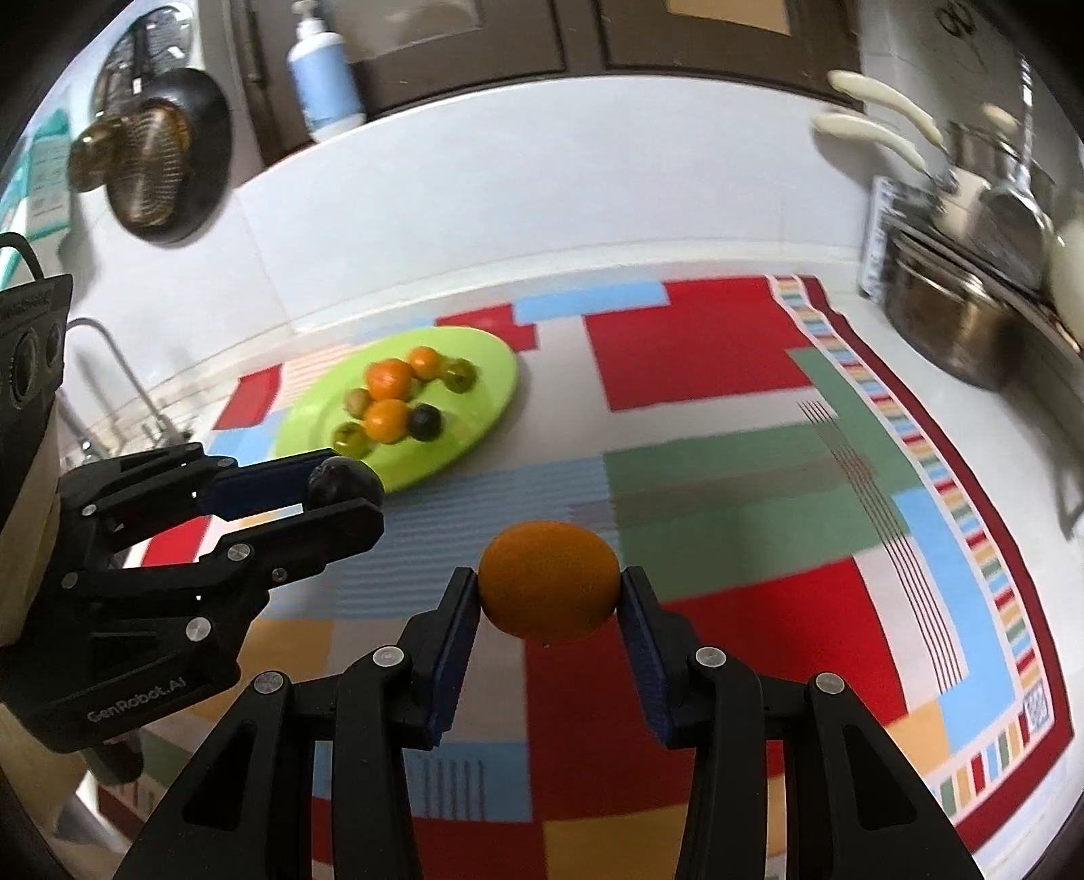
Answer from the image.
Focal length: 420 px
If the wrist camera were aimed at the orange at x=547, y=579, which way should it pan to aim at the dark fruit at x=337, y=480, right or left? left
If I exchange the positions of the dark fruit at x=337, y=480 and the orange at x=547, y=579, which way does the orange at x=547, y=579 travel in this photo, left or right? left
